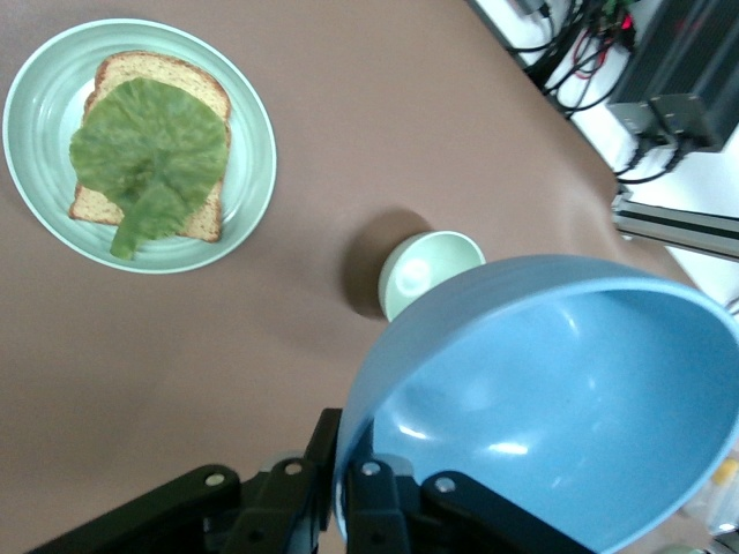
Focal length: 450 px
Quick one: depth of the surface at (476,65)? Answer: Maybe 0.505 m.
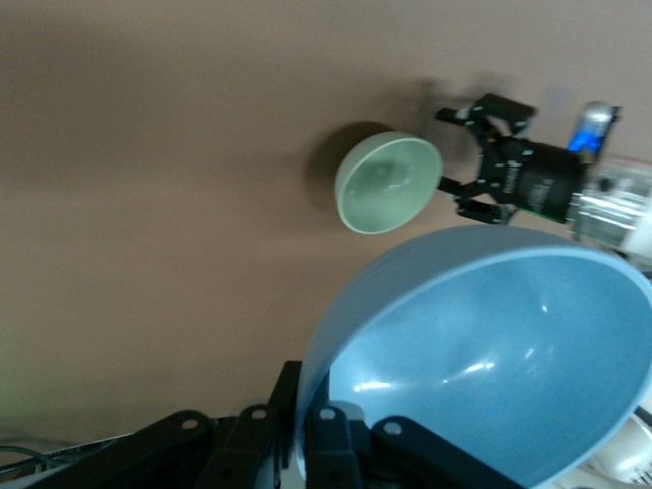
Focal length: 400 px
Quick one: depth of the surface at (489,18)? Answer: Maybe 0.427 m.
